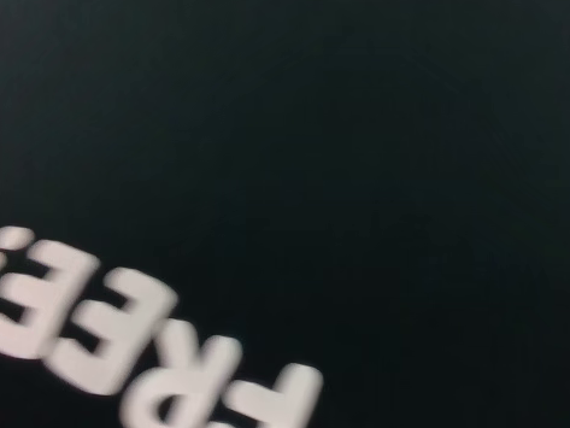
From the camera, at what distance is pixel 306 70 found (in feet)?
1.238

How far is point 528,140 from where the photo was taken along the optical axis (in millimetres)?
331

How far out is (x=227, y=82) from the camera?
15.01 inches

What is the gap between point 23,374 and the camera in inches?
12.20

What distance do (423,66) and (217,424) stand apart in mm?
200

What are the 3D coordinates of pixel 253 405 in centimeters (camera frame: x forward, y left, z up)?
(28.4, 1.2, -7.5)

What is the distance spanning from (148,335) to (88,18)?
20.3cm

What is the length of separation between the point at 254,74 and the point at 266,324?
0.467ft

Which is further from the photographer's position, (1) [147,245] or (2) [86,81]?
(2) [86,81]

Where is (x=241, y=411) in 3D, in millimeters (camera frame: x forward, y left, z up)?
(283, 17, -77)

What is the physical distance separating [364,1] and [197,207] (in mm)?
150

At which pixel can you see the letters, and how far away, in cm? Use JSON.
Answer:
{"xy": [131, 347], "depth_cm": 30.7}

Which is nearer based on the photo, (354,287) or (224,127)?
(354,287)

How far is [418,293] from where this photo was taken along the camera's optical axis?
0.298m

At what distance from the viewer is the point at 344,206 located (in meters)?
0.328

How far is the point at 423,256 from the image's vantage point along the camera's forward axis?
0.308 meters

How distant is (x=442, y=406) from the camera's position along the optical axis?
10.67 inches

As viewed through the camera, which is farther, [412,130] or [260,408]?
[412,130]
